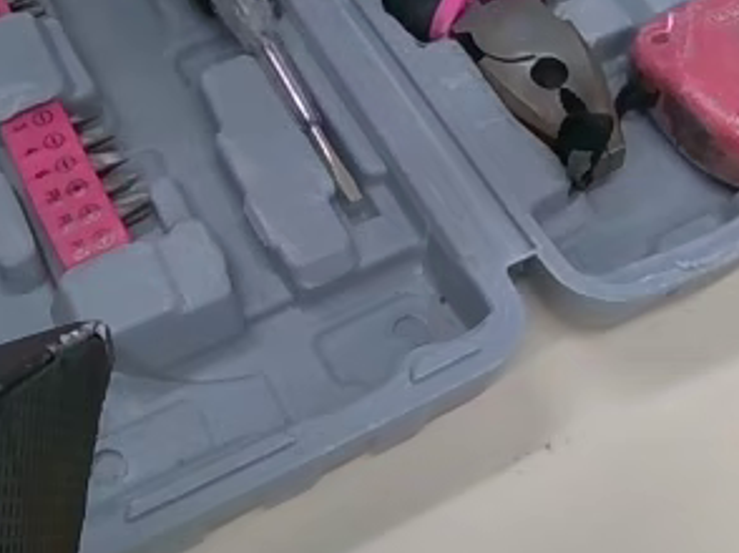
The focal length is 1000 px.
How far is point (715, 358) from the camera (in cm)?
22.0
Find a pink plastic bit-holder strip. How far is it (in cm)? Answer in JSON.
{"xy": [79, 217], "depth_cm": 22.3}
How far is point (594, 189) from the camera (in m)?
0.231
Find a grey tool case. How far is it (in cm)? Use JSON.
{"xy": [290, 330], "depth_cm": 21.5}
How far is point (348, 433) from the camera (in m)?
0.194
